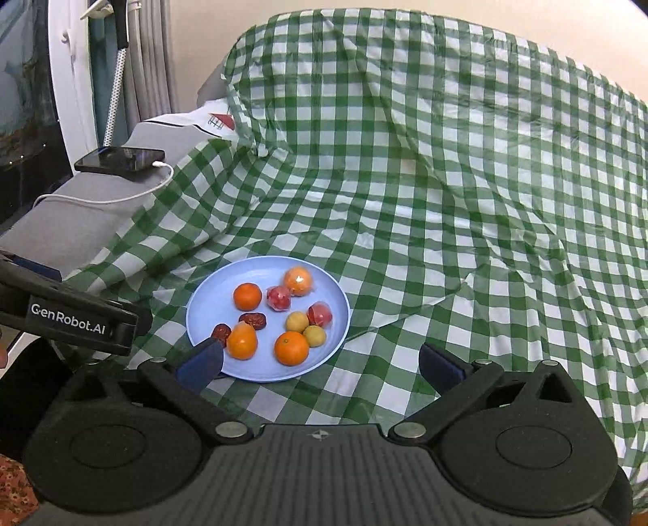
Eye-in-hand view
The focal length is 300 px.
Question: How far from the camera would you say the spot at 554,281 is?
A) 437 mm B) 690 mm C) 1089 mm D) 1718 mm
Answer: A

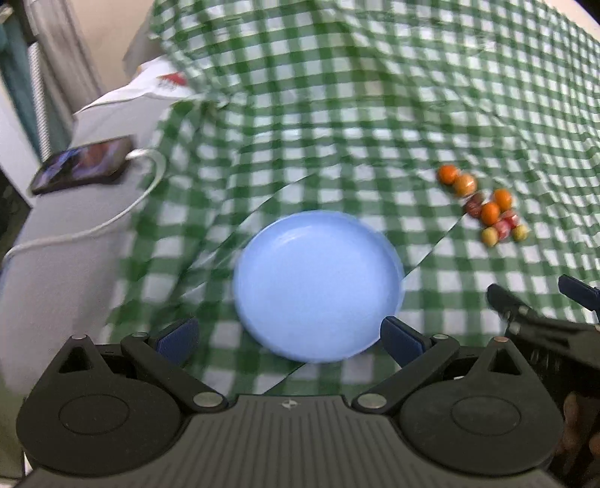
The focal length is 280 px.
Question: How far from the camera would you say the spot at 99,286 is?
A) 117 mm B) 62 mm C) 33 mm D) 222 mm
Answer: D

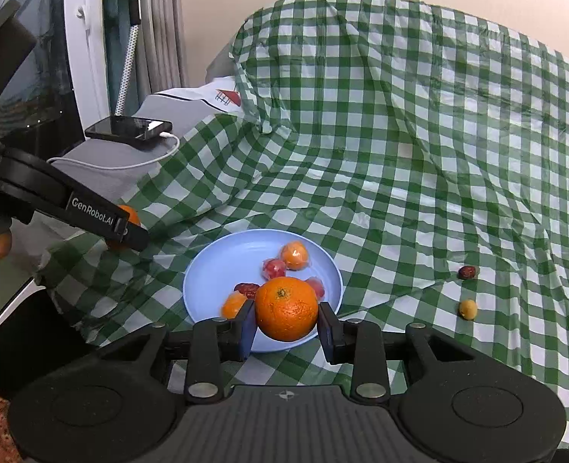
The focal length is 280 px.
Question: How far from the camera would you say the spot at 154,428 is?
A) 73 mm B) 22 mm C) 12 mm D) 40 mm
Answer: D

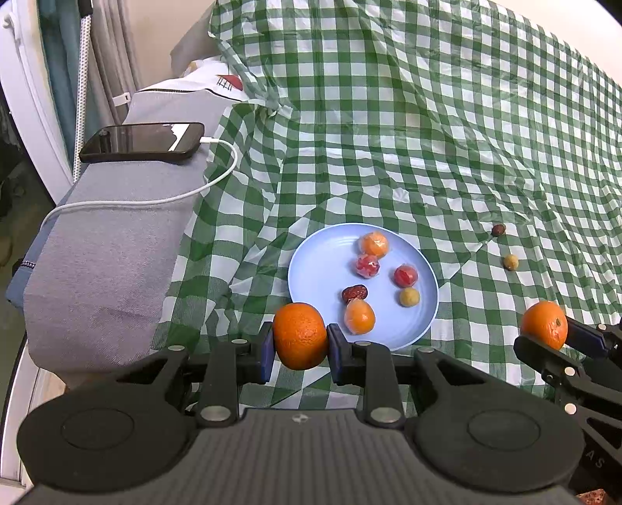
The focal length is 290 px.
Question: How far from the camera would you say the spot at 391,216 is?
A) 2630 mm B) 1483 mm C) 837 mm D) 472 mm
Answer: D

